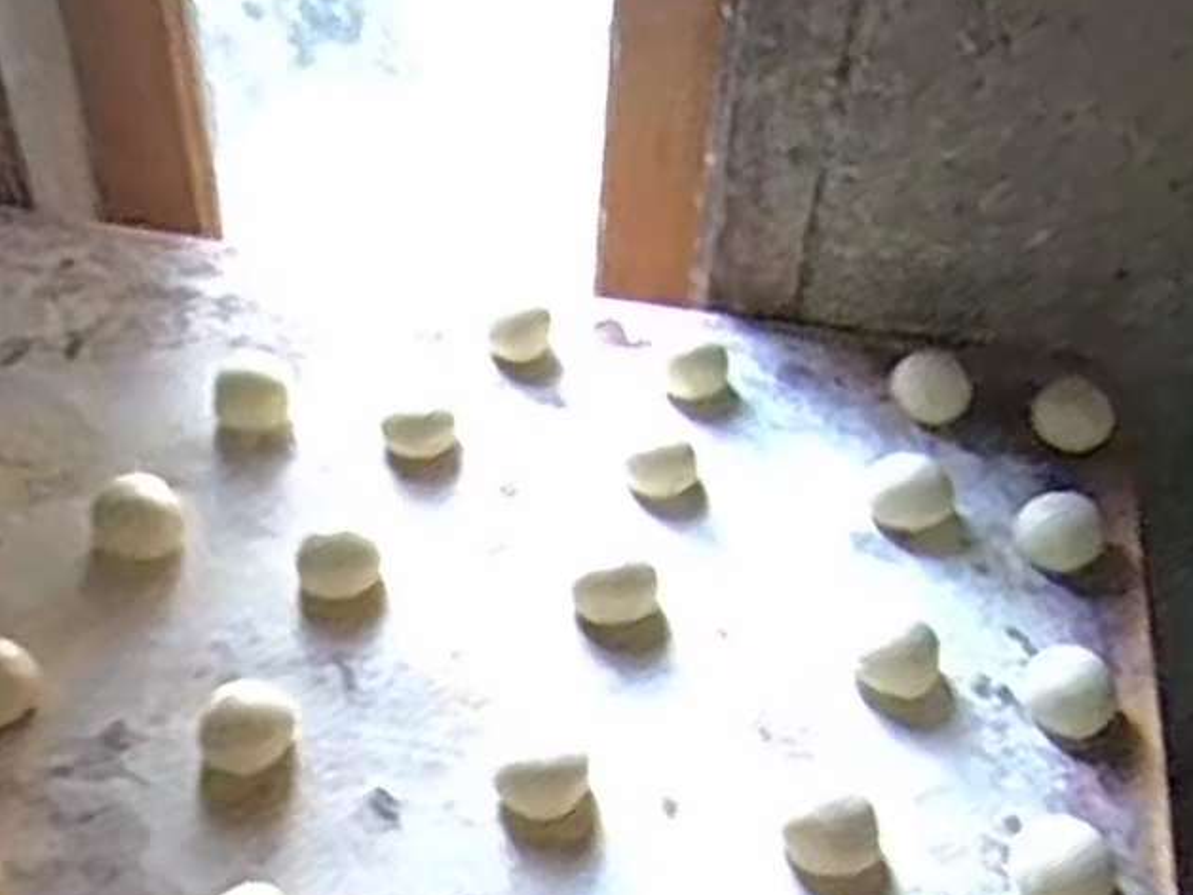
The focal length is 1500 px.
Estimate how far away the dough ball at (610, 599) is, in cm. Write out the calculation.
Opposite edges: (572, 595), (658, 595)
True span ~ 3.2 cm
Span in pixels = 658 - 572 = 86 px
Depth = focal length * true span / span in pixels = 1500 * 3.2 / 86 = 55.8 cm
